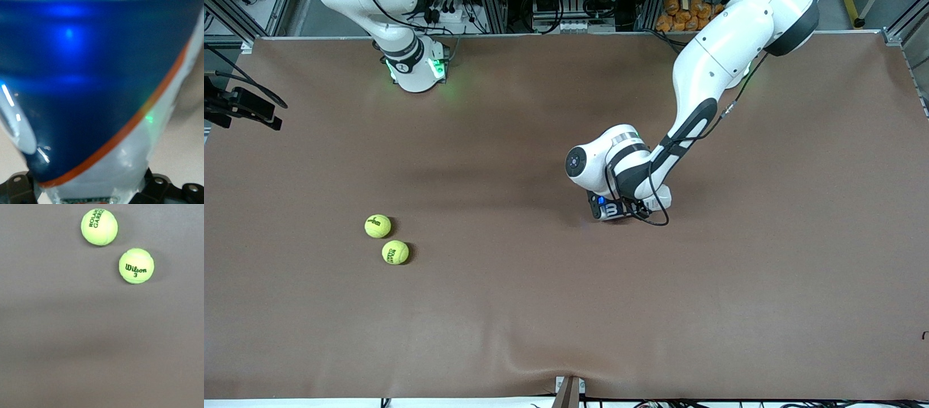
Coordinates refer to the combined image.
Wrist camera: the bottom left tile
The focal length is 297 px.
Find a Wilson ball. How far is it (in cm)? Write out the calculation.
Pixel: (136, 267)
Opposite edges: (118, 265), (154, 265)
Apparent size = 154 - 118 = 36 px
Actual size ≈ 6.8 cm
Distance from the camera = focal length · actual size / apparent size = 297 · 6.8 / 36 = 56.1 cm
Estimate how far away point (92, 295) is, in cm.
62.0
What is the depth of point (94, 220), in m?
0.525
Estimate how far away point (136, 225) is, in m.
0.590
